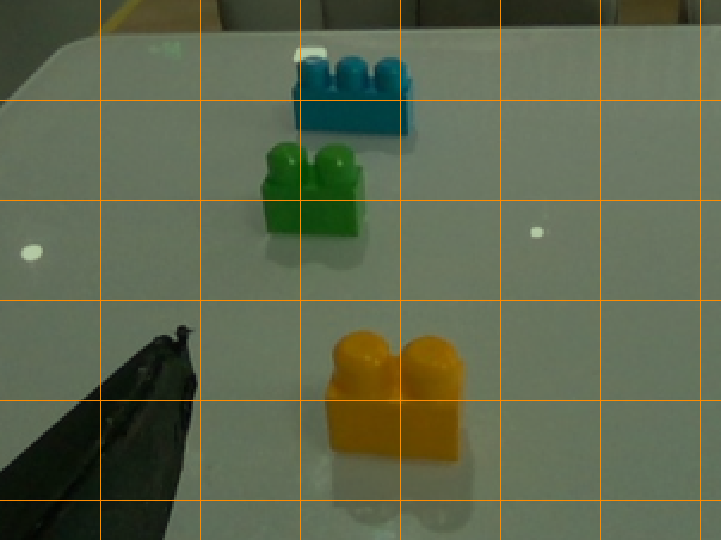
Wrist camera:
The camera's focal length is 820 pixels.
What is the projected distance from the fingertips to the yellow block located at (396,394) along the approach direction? Roughly 19.2 cm.
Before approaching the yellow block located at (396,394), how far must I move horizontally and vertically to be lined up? I'd say 2.2 cm to the left and 21.7 cm down.
